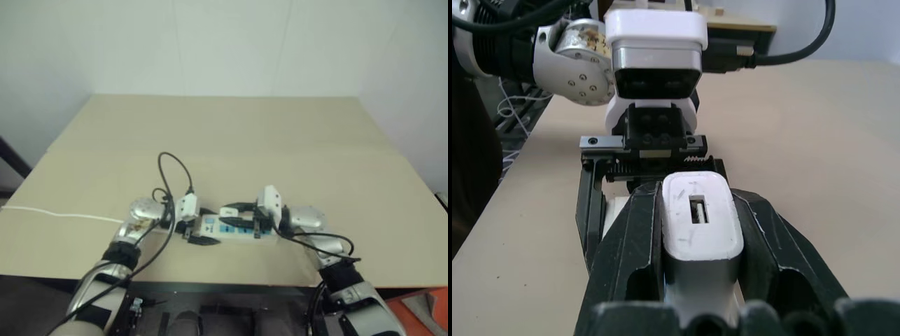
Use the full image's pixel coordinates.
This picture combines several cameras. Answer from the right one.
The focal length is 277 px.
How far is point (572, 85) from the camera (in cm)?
23.5
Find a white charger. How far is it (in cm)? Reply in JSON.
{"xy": [692, 218], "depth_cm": 8.2}
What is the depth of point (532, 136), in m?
0.316
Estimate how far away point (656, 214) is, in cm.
7.4
